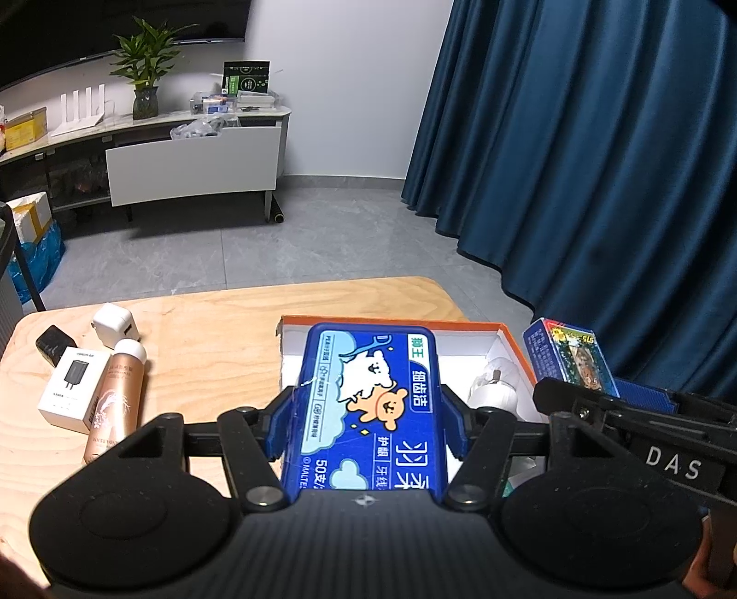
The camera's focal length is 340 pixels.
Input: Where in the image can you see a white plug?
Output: (113,325)
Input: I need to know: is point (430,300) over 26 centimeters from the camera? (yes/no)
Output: yes
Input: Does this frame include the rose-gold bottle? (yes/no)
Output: yes
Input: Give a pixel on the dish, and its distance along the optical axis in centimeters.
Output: I'd need a view that shows the dish, and this one doesn't.
